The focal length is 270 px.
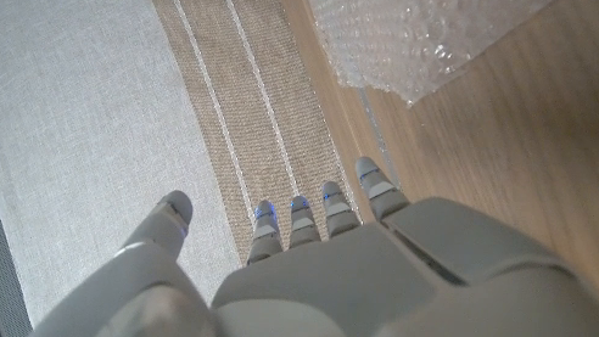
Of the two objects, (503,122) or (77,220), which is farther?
(77,220)

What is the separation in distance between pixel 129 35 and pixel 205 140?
29.3cm

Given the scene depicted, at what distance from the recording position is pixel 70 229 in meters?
0.59

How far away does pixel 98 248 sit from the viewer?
587 millimetres

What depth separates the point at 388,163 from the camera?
1.027ft

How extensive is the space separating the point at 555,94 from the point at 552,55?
0.044 feet

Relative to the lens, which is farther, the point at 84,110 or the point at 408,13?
the point at 84,110

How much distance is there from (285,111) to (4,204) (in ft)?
2.36

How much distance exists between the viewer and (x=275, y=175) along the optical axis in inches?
23.33

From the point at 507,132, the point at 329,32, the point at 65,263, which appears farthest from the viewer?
the point at 65,263

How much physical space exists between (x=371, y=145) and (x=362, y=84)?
0.08m

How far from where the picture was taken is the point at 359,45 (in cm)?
26.4

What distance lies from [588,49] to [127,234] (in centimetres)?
71.8

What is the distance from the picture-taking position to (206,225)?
1.935ft

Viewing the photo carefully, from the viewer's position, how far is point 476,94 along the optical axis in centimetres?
15.1

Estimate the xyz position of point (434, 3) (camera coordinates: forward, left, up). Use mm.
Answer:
(155, -70, 81)

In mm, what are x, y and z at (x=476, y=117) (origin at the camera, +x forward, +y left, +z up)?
(157, -94, 25)

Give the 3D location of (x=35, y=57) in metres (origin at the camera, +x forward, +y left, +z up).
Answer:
(0.605, 0.643, 0.248)

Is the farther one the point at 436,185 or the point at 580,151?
the point at 436,185

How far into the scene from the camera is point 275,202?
0.59 metres

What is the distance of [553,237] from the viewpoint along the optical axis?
137 mm

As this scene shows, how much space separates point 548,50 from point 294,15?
480mm

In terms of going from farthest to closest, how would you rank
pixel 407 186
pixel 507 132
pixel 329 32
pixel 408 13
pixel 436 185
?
pixel 329 32
pixel 407 186
pixel 436 185
pixel 408 13
pixel 507 132
